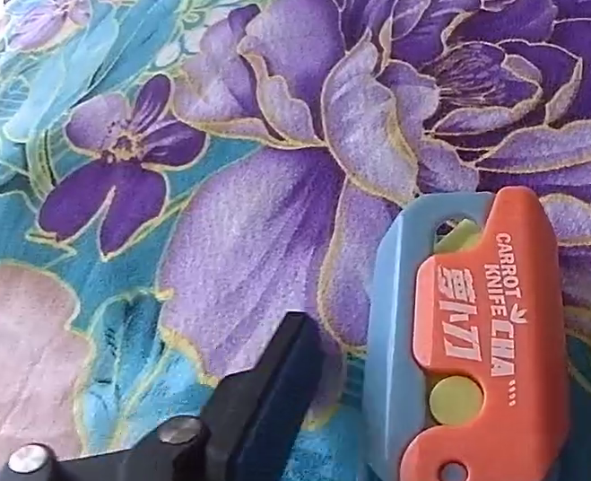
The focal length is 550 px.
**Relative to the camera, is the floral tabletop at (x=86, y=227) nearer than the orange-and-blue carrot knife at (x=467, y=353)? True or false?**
False

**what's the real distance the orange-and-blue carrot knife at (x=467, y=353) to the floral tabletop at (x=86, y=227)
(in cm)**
~13.2 centimetres

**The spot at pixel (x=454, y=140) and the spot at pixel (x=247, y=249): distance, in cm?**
~6.6 centimetres

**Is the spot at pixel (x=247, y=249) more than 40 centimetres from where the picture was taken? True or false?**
False

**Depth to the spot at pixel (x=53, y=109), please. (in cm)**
~21.3 centimetres

